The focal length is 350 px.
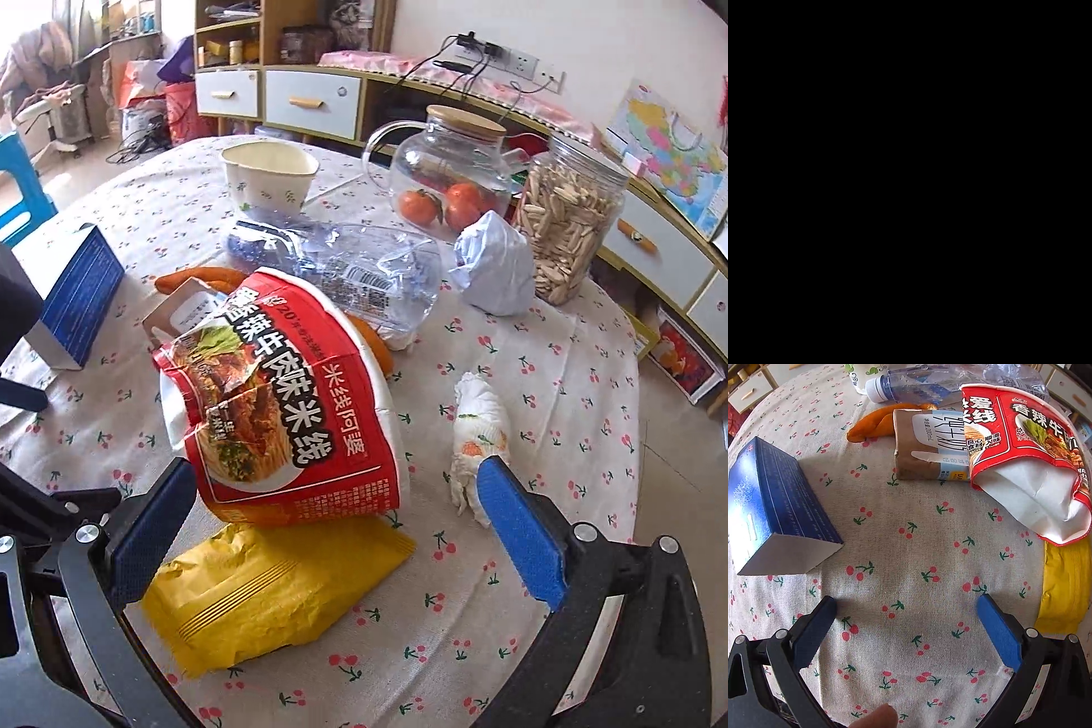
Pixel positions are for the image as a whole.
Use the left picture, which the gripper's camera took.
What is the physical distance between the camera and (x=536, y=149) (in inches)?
25.91

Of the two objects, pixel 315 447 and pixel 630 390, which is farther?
pixel 630 390

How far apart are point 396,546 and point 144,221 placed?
0.387 metres

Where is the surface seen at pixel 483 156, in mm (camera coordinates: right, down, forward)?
(123, -205, 285)

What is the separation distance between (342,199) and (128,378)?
0.932ft

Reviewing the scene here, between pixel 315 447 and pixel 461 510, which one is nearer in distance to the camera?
pixel 315 447

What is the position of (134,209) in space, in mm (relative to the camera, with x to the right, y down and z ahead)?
(-273, -190, 319)

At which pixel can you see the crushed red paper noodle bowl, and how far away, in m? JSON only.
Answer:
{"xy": [294, 403], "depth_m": 0.125}

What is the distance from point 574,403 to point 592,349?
76 millimetres

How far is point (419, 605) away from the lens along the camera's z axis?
5.62 inches

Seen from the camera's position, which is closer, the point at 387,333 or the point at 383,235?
the point at 383,235

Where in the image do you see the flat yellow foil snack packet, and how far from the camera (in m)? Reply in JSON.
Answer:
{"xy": [272, 594], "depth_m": 0.125}

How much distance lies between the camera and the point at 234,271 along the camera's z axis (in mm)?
242

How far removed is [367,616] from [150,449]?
0.495 ft

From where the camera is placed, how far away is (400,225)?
0.341m

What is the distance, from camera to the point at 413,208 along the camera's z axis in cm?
33.1

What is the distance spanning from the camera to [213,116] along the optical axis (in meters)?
0.989

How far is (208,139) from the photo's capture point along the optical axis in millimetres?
472

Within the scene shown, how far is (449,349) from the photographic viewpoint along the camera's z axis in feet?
0.812
